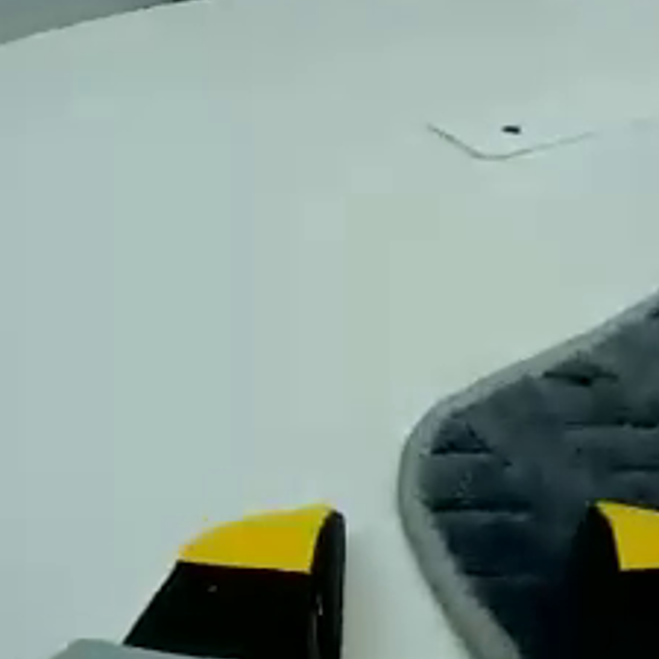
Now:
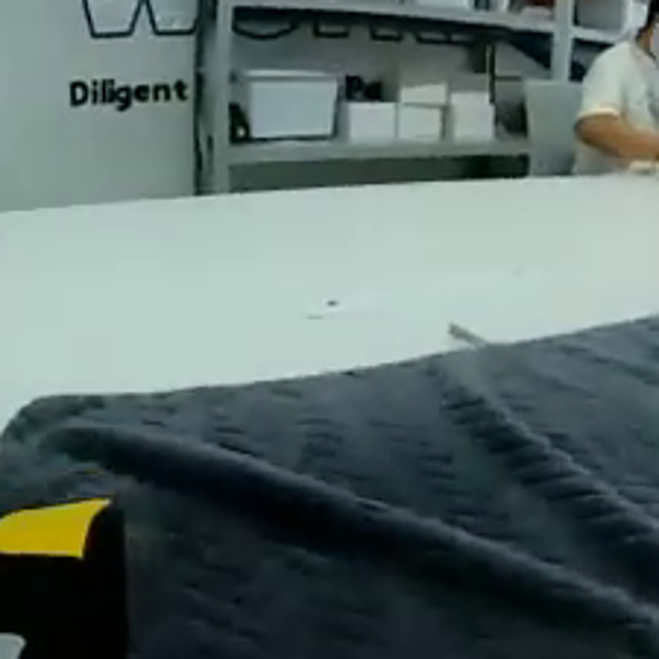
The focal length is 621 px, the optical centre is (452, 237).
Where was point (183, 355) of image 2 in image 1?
[278, 283]
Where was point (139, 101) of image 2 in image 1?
out of view
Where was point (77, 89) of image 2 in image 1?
out of view
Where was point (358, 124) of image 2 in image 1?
out of view
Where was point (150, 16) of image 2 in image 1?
out of view
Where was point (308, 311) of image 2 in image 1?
[479, 148]
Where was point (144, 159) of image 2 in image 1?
out of view
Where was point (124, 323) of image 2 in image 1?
[124, 213]
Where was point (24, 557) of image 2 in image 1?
on the gripper
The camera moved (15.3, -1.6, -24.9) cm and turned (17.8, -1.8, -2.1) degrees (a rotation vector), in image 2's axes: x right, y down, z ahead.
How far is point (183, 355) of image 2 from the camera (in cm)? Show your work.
In image 1: (278, 283)
Lens distortion: too large to triangulate
Depth by eye ≈ 44.0 cm
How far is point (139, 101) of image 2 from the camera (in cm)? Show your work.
In image 1: out of view, so can't triangulate
Depth by eye ≈ 238.2 cm
